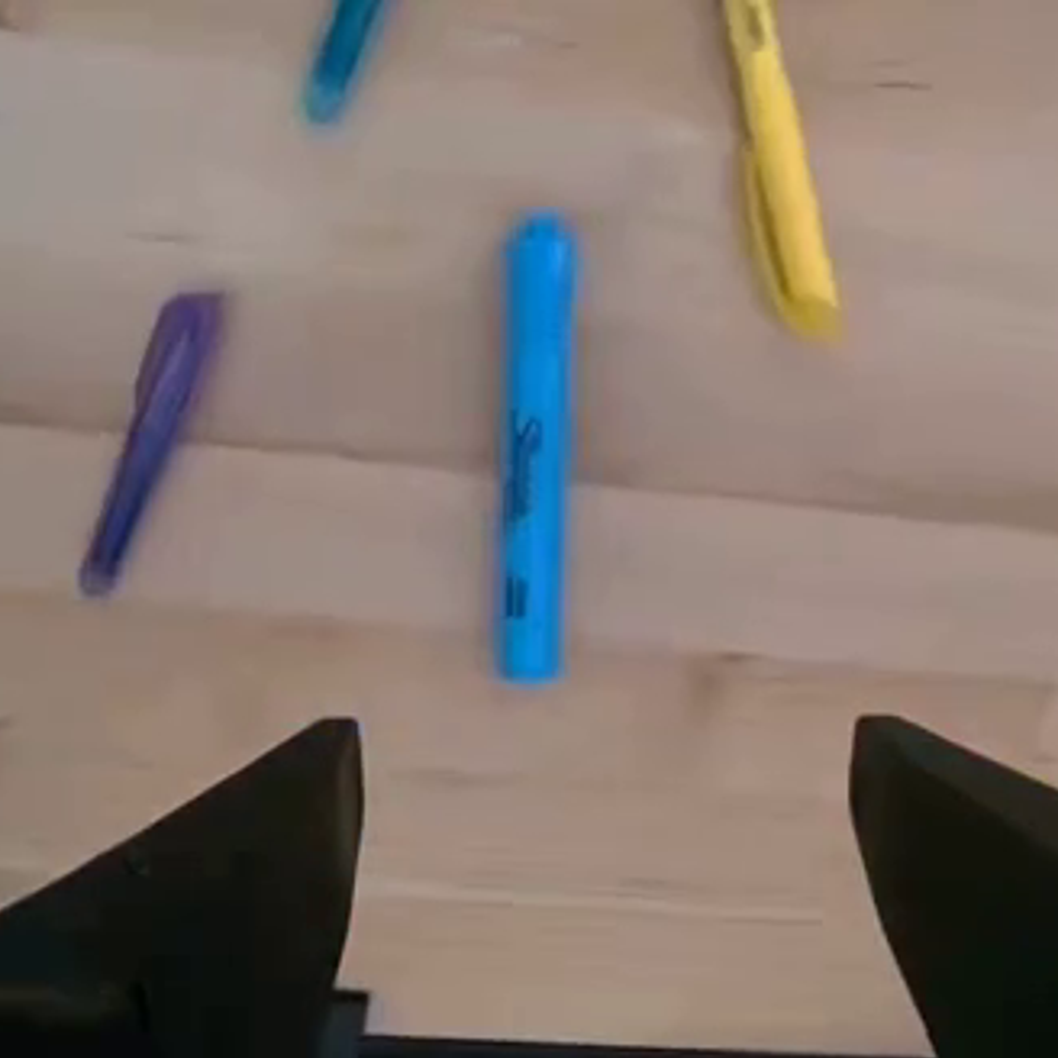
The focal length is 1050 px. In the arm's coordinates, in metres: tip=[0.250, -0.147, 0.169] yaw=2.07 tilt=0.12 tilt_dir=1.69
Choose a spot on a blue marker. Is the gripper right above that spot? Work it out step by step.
Blue marker: at (537, 446)
Where the gripper would land: (484, 403)
Gap right in the image ≈ 0.012 m
Gap up in the image ≈ -0.009 m
Image right, in the arm's axes = (cos(yaw), sin(yaw)) = (cos(2.07), sin(2.07)) = (-0.479, 0.878)
Image up, in the arm's axes = (-sin(yaw), cos(yaw)) = (-0.878, -0.479)
Move = gap right · image right + gap up · image up = 0.012 · (-0.479, 0.878) + (-0.009) · (-0.878, -0.479) = (0.002, 0.015) m
Goal = tip + move = (0.250, -0.147) + (0.002, 0.015) = (0.252, -0.132) m
Distance to move = √(0.002² + 0.015²) = 0.015 m
Lined up (within 0.02 m)? 0.015 < 0.02, so yes
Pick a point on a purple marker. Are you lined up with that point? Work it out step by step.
Purple marker: at (149, 443)
Where the gripper would land: (484, 403)
Gap right in the image ≈ -0.086 m
Gap up in the image ≈ -0.007 m
Image right, in the arm's axes = (cos(yaw), sin(yaw)) = (cos(2.07), sin(2.07)) = (-0.479, 0.878)
Image up, in the arm's axes = (-sin(yaw), cos(yaw)) = (-0.878, -0.479)
Move = gap right · image right + gap up · image up = -0.086 · (-0.479, 0.878) + (-0.007) · (-0.878, -0.479) = (0.047, -0.072) m
Goal = tip + move = (0.250, -0.147) + (0.047, -0.072) = (0.297, -0.219) m
Distance to move = √(0.047² + (-0.072)²) = 0.086 m
Lined up (within 0.02 m)? 0.086 ≥ 0.02, so no
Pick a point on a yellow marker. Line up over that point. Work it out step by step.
Yellow marker: at (772, 162)
Where the gripper would land: (484, 403)
Gap right in the image ≈ 0.070 m
Gap up in the image ≈ 0.057 m
Image right, in the arm's axes = (cos(yaw), sin(yaw)) = (cos(2.07), sin(2.07)) = (-0.479, 0.878)
Image up, in the arm's axes = (-sin(yaw), cos(yaw)) = (-0.878, -0.479)
Move = gap right · image right + gap up · image up = 0.070 · (-0.479, 0.878) + 0.057 · (-0.878, -0.479) = (-0.084, 0.034) m
Goal = tip + move = (0.250, -0.147) + (-0.084, 0.034) = (0.166, -0.113) m
Distance to move = √((-0.084)² + 0.034²) = 0.091 m
Lined up to begin with (within 0.02 m)? 0.091 ≥ 0.02, so no
